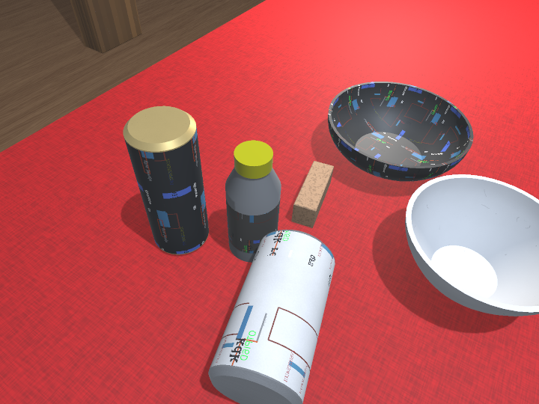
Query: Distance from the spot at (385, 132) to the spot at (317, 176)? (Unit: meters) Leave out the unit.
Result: 0.15
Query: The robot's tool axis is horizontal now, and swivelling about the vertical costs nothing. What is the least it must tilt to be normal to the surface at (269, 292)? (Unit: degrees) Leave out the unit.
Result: 77
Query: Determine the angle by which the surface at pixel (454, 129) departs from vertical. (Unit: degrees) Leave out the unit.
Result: 25
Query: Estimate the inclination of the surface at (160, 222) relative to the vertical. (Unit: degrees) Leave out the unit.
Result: 0
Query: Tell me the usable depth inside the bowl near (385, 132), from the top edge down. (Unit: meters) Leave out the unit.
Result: 0.05
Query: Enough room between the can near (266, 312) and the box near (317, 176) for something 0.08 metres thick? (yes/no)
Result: No.
